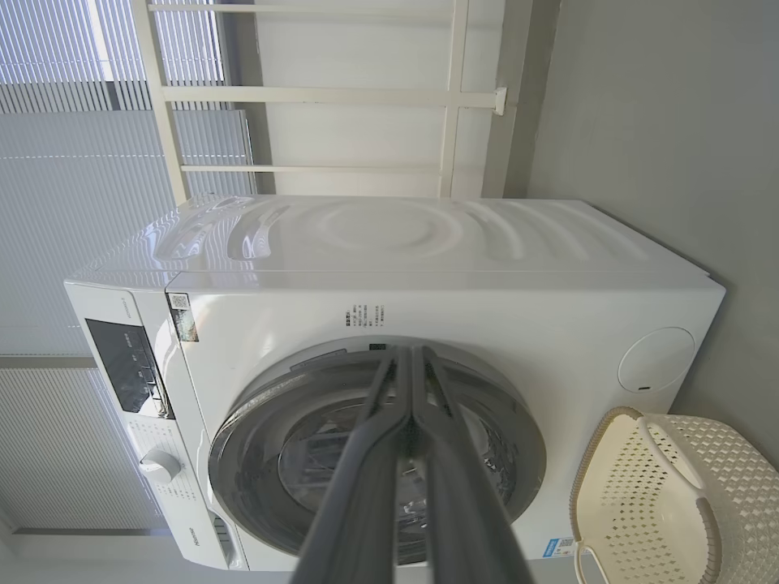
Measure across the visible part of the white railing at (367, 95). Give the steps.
Physical size: about 89.5 cm
Opposite edges: (152, 102), (505, 92)
Size in pixels = sqrt((505 - 152)^2 + (102 - 92)^2) = 353 px
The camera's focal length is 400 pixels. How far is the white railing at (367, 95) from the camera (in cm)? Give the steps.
Depth = focal length * physical size / size in pixels = 400 * 89.5 / 353 = 101.4 cm
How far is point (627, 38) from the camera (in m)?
0.703
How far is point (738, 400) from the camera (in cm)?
48.4
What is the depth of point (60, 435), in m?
1.824
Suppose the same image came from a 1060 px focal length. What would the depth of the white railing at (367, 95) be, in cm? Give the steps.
Depth = focal length * physical size / size in pixels = 1060 * 89.5 / 353 = 268.8 cm
